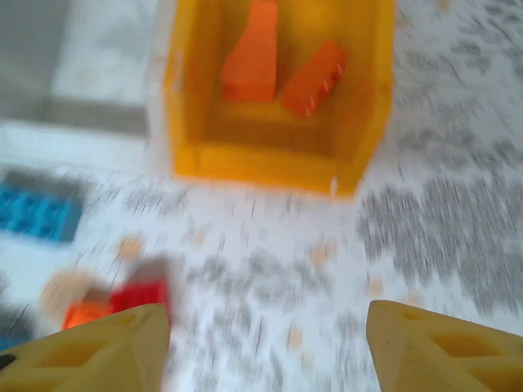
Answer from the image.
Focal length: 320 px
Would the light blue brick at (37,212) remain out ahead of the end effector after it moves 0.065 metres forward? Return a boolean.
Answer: true
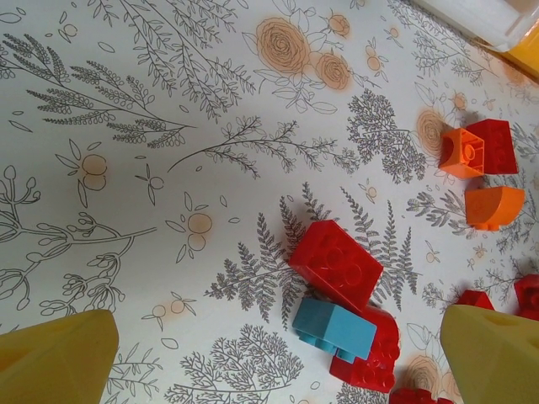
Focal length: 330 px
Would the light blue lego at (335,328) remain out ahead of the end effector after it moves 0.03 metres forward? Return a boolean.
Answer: true
